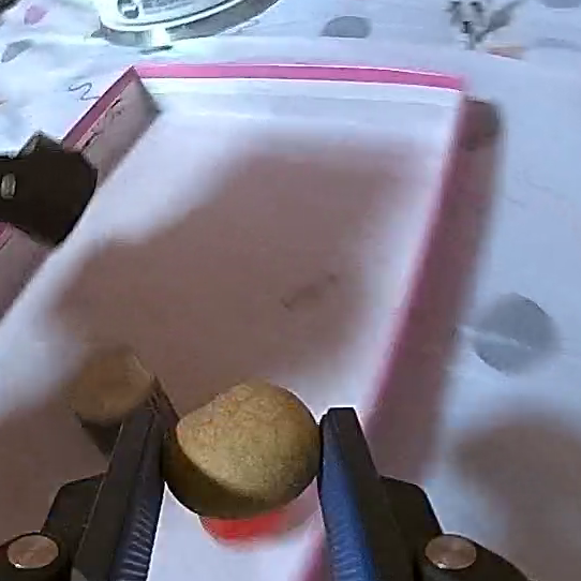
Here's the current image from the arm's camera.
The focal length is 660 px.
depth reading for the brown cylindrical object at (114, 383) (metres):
0.216
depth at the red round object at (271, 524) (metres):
0.192
